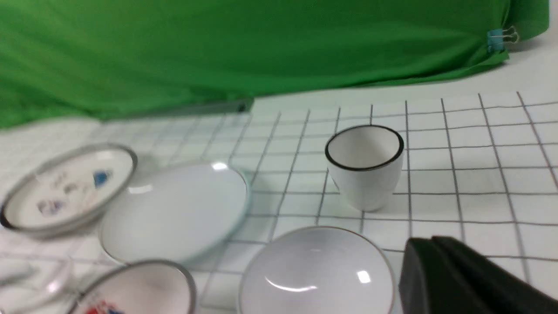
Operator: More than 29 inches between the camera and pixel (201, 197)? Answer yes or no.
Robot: no
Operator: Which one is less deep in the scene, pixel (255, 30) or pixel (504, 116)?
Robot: pixel (504, 116)
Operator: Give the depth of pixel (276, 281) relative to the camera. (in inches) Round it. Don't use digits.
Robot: fifteen inches
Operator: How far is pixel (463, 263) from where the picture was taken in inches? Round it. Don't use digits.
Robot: four inches
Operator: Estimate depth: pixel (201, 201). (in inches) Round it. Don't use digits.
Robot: twenty inches
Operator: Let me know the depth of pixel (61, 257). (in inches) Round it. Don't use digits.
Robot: nineteen inches
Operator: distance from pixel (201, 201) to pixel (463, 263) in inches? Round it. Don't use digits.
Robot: seventeen inches
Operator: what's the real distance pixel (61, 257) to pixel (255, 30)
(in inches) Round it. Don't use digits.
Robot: seventeen inches
